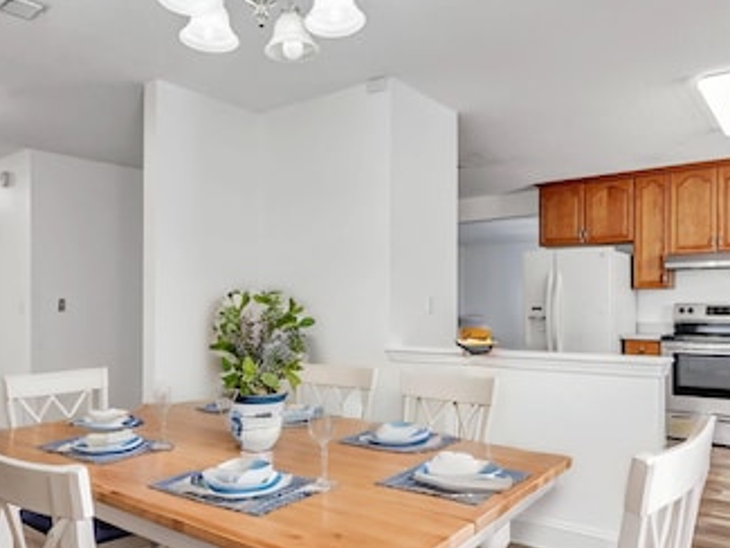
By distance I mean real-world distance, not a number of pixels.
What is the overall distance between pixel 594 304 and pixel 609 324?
0.20 m

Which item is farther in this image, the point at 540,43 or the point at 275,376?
the point at 540,43

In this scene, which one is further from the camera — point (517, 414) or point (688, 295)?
point (688, 295)

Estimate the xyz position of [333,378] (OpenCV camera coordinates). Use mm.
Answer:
(-133, 437, 2544)

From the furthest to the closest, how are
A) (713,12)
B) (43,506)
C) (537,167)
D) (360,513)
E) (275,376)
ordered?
1. (537,167)
2. (713,12)
3. (275,376)
4. (360,513)
5. (43,506)

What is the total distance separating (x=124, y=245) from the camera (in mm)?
5643

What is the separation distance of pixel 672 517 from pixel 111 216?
5.36 meters

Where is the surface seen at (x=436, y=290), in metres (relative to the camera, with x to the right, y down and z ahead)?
(0.43, 0.11, 3.79)

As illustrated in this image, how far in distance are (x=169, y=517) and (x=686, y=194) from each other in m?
5.21

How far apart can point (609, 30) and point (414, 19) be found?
867 millimetres

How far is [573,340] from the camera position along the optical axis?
17.2 feet

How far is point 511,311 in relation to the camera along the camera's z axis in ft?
32.3

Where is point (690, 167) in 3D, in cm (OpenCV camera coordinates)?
(268, -87, 528)

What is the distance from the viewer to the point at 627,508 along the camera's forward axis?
917mm

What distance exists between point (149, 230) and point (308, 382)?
1422 mm

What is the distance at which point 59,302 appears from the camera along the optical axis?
16.7ft

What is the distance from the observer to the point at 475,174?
5.45 m

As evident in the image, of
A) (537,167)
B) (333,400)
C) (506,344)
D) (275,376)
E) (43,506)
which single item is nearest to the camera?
(43,506)

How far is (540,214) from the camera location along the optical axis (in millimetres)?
6058

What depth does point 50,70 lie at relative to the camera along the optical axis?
3.26 m

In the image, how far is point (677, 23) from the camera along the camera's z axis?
2748 mm

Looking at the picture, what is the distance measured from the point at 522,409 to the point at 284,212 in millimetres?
1824

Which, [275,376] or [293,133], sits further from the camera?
[293,133]
